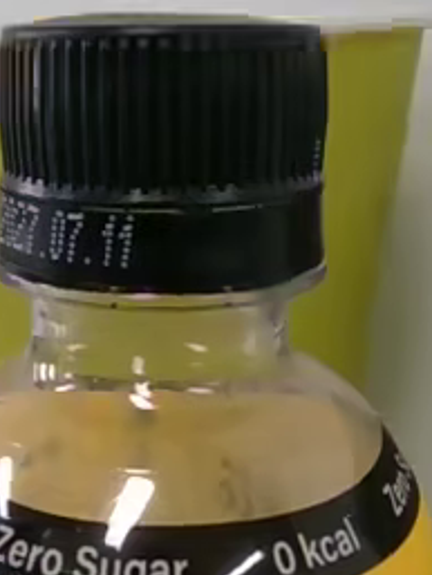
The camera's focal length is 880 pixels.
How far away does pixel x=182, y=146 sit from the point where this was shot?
Its depth is about 9cm.
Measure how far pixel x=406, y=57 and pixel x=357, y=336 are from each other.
Just about 8cm.
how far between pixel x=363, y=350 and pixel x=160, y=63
21cm or so.
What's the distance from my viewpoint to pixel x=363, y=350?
Its depth is about 29cm.
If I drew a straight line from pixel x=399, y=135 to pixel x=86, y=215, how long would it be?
Roughly 19cm in a straight line.
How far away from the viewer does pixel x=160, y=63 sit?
About 9cm from the camera.
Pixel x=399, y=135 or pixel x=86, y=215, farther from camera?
Pixel x=399, y=135 lies farther out.
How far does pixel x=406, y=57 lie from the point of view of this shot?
Around 25cm.
